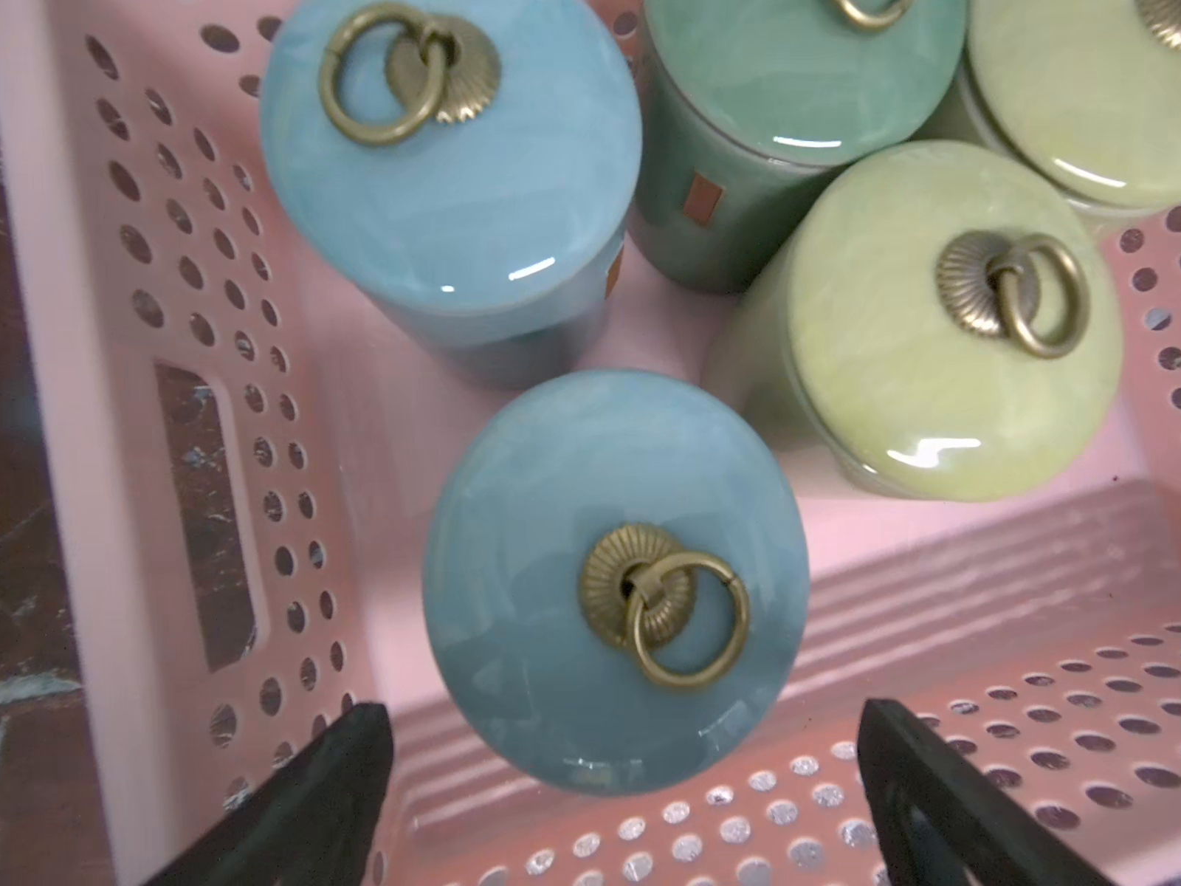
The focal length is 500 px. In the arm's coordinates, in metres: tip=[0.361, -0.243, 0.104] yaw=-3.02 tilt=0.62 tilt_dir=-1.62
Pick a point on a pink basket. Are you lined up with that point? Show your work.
Pink basket: pixel (168, 308)
Going straight down, the gripper lands at: (623, 721)
Gap right in the image ≈ -0.107 m
Gap up in the image ≈ 0.085 m
Image right, in the arm's axes = (cos(yaw), sin(yaw)) = (cos(-3.02), sin(-3.02)) = (-0.993, -0.121)
Image up, in the arm's axes = (-sin(yaw), cos(yaw)) = (0.121, -0.993)
Move = gap right × image right + gap up × image up = -0.107 × (-0.993, -0.121) + 0.085 × (0.121, -0.993) = (0.117, -0.071) m
Target = tip + move = (0.361, -0.243) + (0.117, -0.071) = (0.478, -0.314) m
Distance to move = √(0.117² + (-0.071)²) = 0.137 m
Lined up (within 0.02 m)? 0.137 ≥ 0.02, so no
